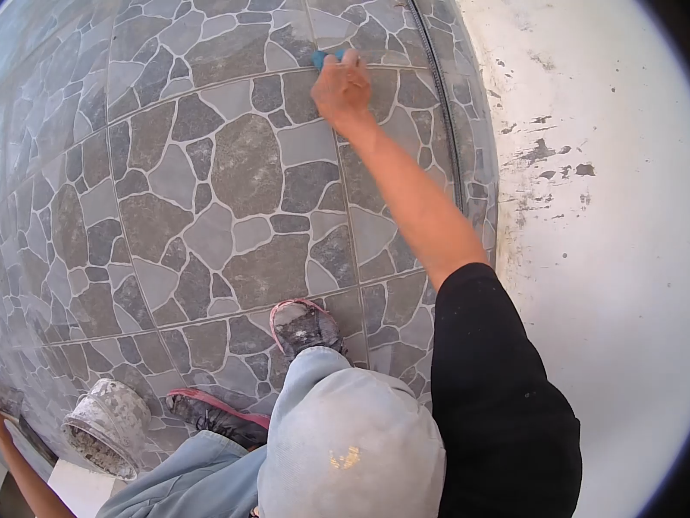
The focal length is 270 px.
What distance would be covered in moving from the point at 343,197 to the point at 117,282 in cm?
45.3

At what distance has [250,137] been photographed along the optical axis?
1.236 ft

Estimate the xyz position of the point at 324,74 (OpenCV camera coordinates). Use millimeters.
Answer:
(-23, -266, 318)

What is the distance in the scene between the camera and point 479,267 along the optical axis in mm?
255

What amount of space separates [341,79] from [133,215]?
0.405 m

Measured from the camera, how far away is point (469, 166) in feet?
1.636

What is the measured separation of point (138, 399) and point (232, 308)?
0.365m

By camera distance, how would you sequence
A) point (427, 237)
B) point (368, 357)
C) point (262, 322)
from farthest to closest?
point (368, 357), point (262, 322), point (427, 237)

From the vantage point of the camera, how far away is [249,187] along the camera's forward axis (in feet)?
1.303

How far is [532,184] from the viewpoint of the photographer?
42.4 centimetres

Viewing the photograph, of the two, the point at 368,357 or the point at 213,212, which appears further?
the point at 368,357

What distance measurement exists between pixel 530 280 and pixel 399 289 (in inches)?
11.89

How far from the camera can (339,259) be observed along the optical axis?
469mm

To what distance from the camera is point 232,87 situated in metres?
0.345

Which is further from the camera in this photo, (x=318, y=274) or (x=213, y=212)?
(x=318, y=274)

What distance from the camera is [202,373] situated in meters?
0.454

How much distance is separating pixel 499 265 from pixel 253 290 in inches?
21.66

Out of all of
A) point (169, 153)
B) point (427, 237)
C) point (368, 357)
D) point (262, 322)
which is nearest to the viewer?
point (427, 237)

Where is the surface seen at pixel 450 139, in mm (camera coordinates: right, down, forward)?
(213, -234, 463)

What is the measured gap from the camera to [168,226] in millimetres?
374

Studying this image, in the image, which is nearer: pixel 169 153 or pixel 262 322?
pixel 169 153

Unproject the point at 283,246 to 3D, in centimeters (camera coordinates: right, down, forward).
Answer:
(-10.3, -2.1, 43.7)

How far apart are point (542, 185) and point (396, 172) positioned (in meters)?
0.340
